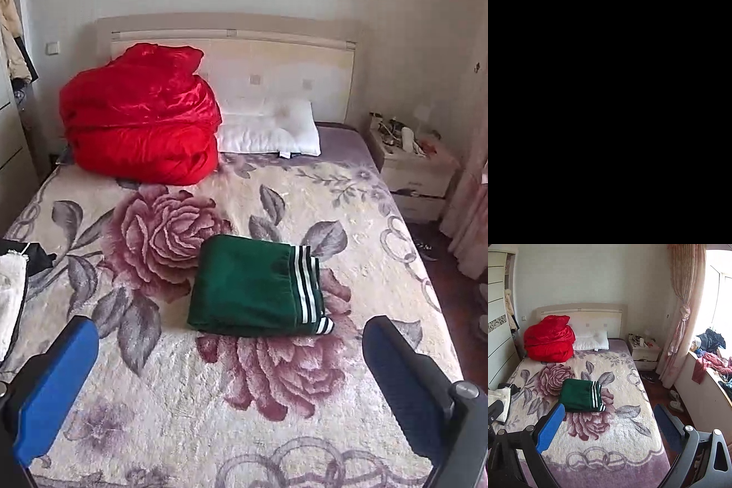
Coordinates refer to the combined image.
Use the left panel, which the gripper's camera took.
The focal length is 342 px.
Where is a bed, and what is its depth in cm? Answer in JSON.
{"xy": [337, 426], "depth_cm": 61.5}
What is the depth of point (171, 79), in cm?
120.6
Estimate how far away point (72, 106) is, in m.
1.189
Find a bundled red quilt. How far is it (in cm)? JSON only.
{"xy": [141, 120], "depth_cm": 115.1}
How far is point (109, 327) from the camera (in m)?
0.802
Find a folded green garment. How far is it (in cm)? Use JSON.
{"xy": [254, 287], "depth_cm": 84.7}
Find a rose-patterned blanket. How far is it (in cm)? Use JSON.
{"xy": [171, 398], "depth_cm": 66.5}
